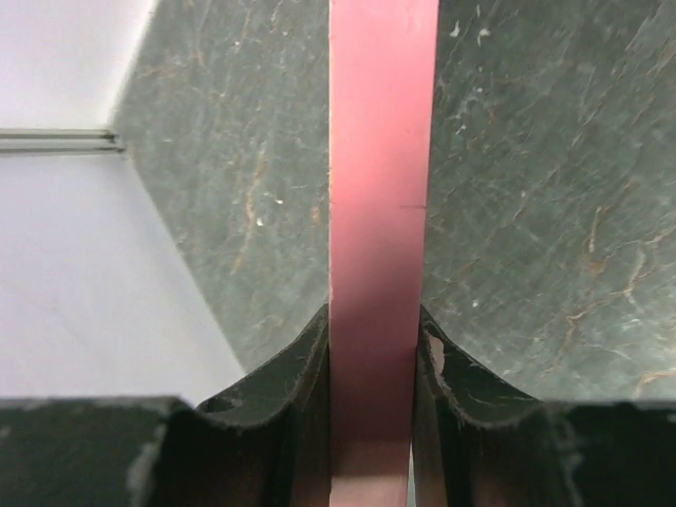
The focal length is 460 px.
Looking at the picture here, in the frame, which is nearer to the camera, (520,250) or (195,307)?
(520,250)

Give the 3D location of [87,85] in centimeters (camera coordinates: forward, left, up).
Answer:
(71.5, 37.3, 25.2)

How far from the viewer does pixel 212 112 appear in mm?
585

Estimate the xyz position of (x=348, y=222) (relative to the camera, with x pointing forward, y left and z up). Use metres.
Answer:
(0.103, -0.003, 0.007)

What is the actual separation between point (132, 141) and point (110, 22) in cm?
16.5

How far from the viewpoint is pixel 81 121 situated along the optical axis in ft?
2.525

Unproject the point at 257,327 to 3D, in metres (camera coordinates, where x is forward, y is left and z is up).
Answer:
(0.618, 0.105, -0.099)

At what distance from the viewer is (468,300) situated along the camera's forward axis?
0.399 metres

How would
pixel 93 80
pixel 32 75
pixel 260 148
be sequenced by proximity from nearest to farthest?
1. pixel 260 148
2. pixel 32 75
3. pixel 93 80

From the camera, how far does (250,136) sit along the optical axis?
0.548m

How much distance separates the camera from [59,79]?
683mm

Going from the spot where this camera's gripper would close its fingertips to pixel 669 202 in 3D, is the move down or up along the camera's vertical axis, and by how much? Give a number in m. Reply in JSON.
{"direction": "up", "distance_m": 0.053}

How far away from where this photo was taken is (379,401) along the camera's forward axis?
115 mm

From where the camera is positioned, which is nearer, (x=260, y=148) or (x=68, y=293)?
(x=260, y=148)

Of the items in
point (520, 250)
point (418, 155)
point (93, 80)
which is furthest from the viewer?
point (93, 80)

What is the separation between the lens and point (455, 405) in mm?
68

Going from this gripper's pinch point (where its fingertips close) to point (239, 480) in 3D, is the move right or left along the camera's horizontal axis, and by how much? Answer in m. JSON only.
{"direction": "left", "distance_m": 0.022}

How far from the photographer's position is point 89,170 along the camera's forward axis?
31.12 inches

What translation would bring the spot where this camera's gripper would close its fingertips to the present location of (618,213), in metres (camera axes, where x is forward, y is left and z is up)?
(0.156, -0.187, 0.047)

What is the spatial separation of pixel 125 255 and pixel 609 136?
69.0 cm

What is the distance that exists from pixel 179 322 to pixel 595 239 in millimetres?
607

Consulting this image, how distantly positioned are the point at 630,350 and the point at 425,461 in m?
0.305

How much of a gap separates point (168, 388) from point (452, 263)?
470 mm

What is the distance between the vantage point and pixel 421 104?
94 mm

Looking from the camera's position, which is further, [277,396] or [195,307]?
[195,307]

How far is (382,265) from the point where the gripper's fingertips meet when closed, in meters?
0.047
